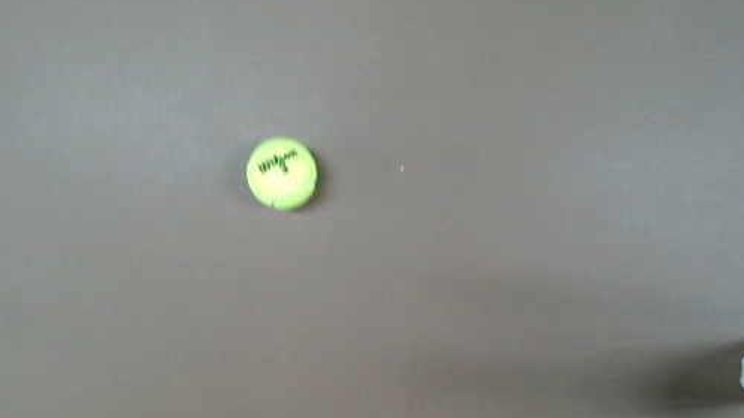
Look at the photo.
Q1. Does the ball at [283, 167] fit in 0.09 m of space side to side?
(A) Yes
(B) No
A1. (A) Yes

